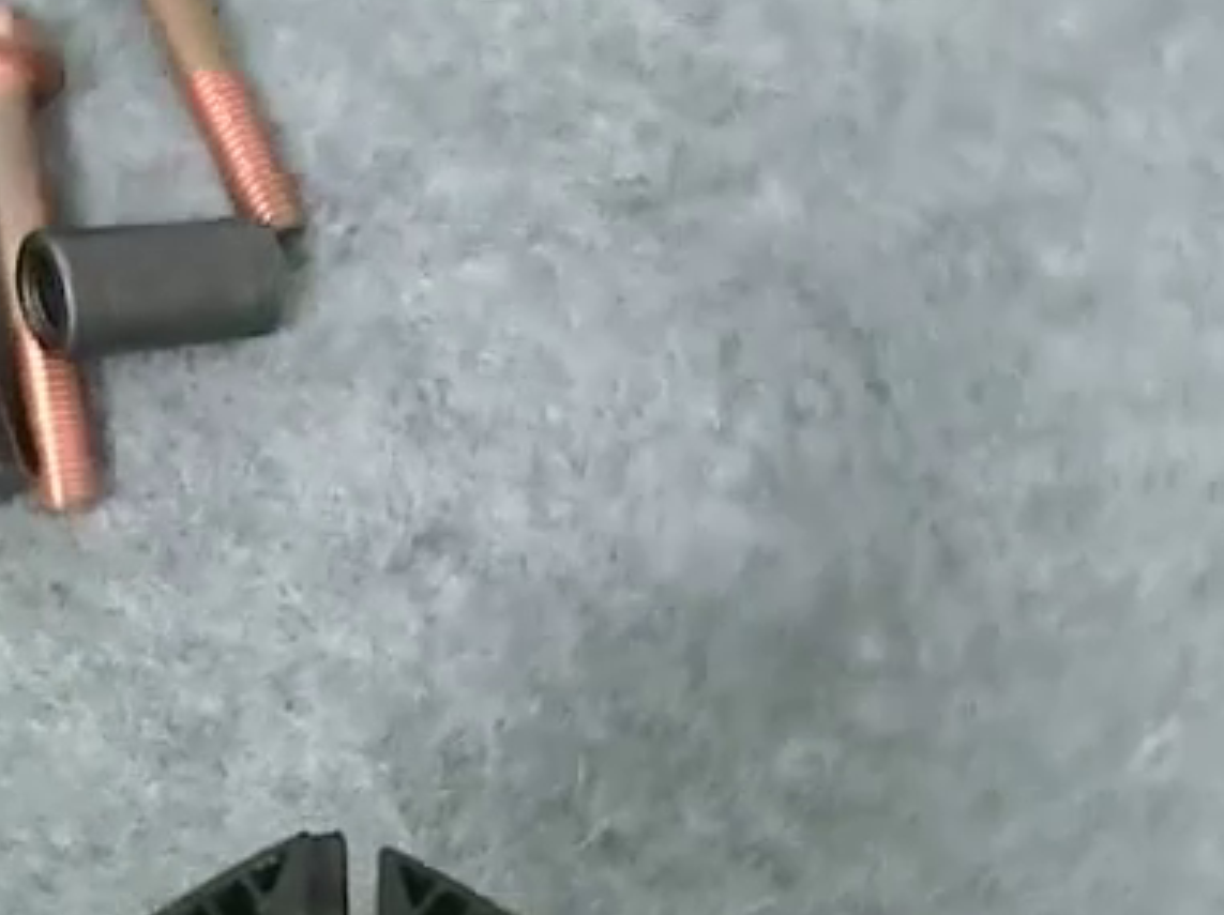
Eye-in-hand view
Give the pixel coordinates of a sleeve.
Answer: (152, 284)
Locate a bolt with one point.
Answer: (11, 219)
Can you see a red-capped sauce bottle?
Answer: No.
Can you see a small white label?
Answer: No.
